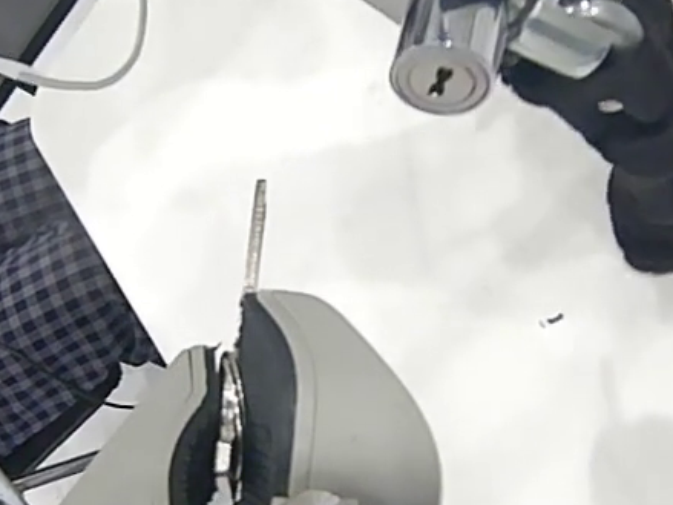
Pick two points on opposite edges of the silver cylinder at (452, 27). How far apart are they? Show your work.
Real size: about 1.8 cm
Opposite edges: (407, 16), (508, 41)
Size in the image = sqrt((508 - 407)^2 + (41 - 16)^2) = 104 px
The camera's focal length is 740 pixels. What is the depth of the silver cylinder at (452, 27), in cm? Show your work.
Depth = focal length * real size / size in the image = 740 * 1.8 / 104 = 12.8 cm
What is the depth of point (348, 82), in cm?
47.6
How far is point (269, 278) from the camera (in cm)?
48.7
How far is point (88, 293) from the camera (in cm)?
70.3
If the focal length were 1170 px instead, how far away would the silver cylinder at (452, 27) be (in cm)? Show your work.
Depth = focal length * real size / size in the image = 1170 * 1.8 / 104 = 20.2 cm
